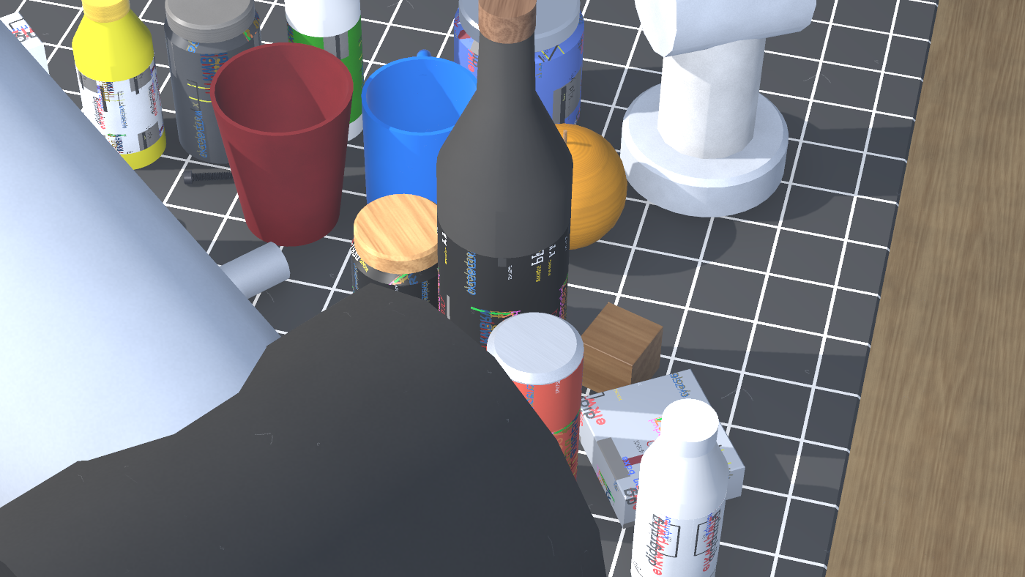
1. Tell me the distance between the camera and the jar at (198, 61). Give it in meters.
1.36 m
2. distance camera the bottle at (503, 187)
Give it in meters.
1.13 m
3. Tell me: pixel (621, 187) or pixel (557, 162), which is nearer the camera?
Pixel (557, 162)
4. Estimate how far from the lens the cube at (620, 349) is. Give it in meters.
1.27 m
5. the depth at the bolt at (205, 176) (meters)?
1.42 m
